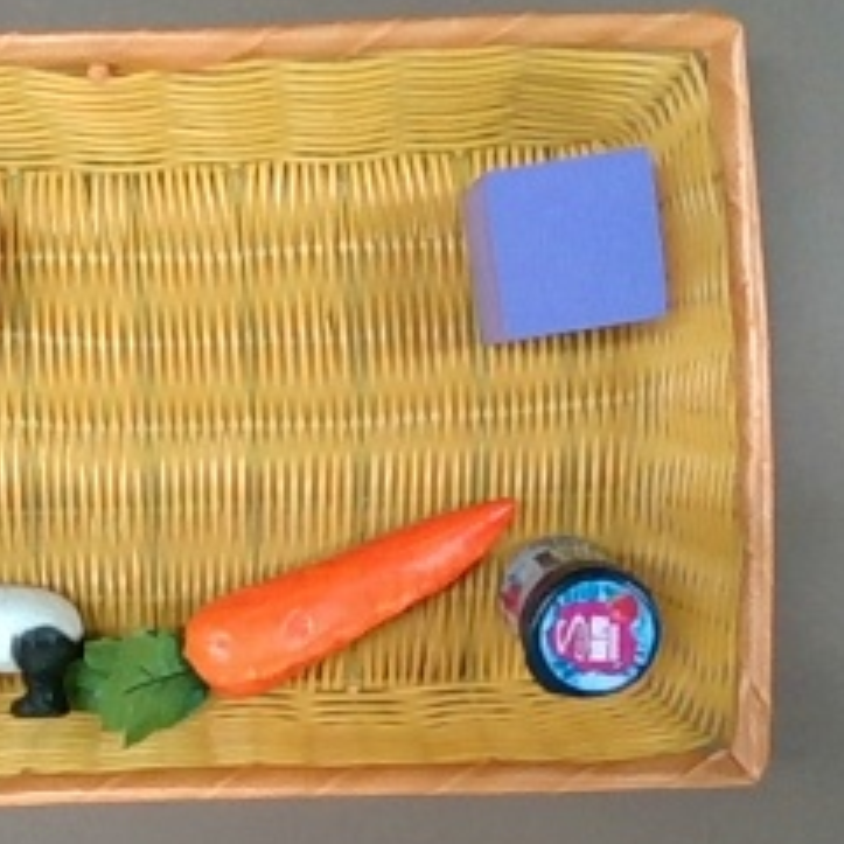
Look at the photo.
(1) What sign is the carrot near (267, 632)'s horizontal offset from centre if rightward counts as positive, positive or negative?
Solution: negative
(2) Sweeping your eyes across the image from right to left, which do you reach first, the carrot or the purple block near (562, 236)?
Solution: the purple block
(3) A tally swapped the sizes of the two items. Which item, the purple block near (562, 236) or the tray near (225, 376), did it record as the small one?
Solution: the tray
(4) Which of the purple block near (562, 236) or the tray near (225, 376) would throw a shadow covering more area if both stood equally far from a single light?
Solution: the tray
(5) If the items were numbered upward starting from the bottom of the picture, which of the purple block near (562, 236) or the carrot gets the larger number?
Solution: the purple block
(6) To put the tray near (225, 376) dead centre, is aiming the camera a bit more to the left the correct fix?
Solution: yes
